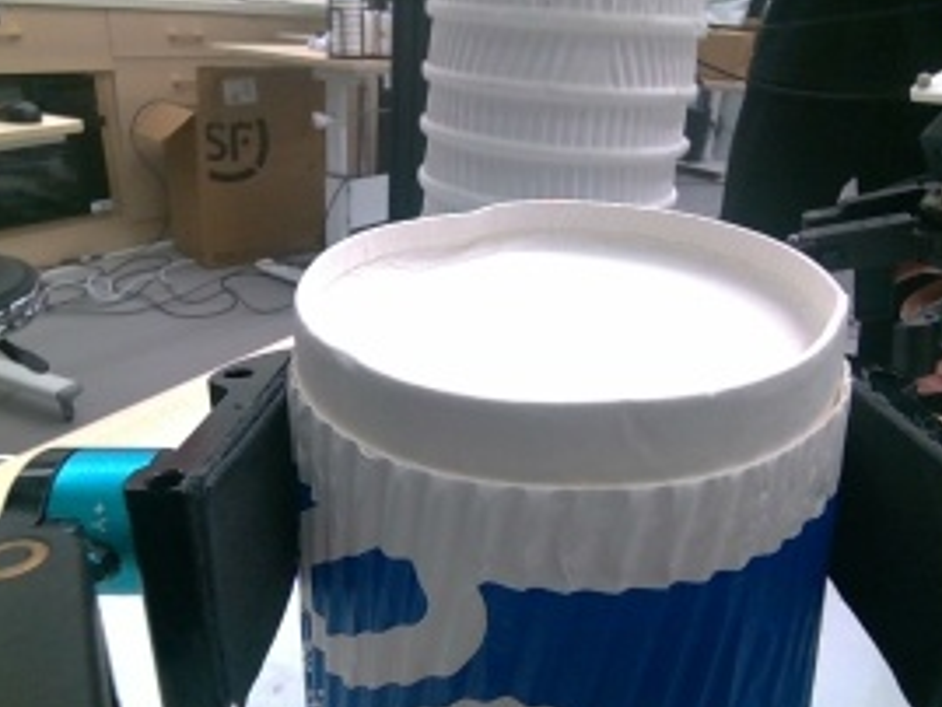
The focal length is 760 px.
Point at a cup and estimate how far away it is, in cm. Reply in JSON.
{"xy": [565, 551], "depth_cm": 6.8}
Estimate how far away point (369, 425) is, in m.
0.072
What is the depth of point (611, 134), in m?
0.194
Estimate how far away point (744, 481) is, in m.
0.069
